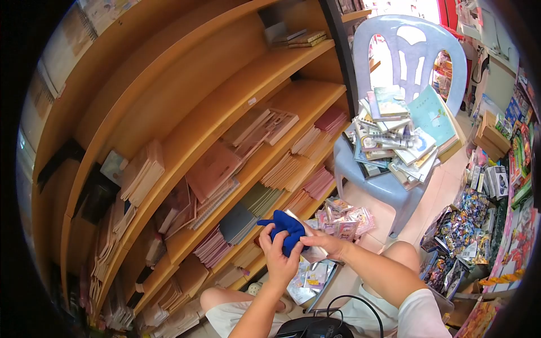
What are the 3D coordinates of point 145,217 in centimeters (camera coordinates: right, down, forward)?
(-33.5, 11.9, 32.0)

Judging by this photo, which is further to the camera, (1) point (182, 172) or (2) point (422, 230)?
(2) point (422, 230)

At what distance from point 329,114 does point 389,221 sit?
0.635 meters

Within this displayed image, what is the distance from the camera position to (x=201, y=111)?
46.4 cm

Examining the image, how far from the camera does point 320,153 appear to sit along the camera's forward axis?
0.717 metres

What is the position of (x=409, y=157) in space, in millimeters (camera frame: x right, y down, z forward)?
(332, -30, 358)

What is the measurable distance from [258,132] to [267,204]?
0.281 meters

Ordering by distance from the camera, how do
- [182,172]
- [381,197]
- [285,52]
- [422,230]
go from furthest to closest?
1. [422,230]
2. [285,52]
3. [381,197]
4. [182,172]

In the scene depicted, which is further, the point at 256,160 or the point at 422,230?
the point at 422,230

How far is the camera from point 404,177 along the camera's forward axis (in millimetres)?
389

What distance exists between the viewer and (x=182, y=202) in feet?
1.693

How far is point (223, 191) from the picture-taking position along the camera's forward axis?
0.490m

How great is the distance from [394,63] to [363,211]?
666mm

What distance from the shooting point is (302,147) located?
71.0 centimetres

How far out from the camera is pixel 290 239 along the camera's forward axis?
1.073 feet

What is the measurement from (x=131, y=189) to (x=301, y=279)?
31.00 inches

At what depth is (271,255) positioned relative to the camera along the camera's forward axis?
12.41 inches

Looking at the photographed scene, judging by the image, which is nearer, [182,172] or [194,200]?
[182,172]

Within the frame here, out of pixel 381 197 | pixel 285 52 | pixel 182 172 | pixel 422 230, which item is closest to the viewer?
pixel 182 172

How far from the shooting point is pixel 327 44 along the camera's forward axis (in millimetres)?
444

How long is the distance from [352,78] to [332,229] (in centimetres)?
66.0

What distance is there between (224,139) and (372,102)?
1.607ft

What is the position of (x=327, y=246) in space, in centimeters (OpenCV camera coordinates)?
(9.1, 15.2, 31.1)
